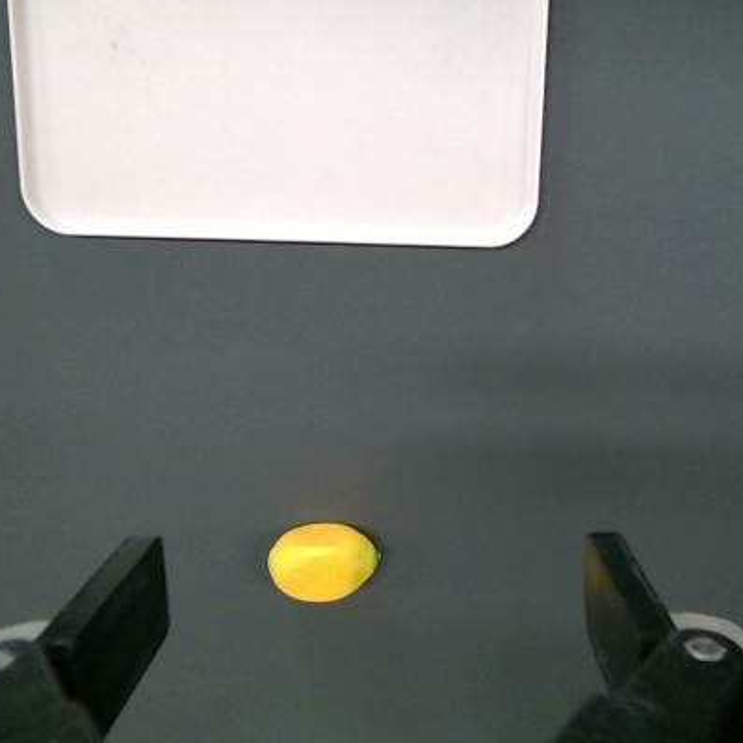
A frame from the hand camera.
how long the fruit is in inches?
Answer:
about 3.3 in
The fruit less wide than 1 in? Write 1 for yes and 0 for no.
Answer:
0
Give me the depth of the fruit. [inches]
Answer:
about 21.3 in
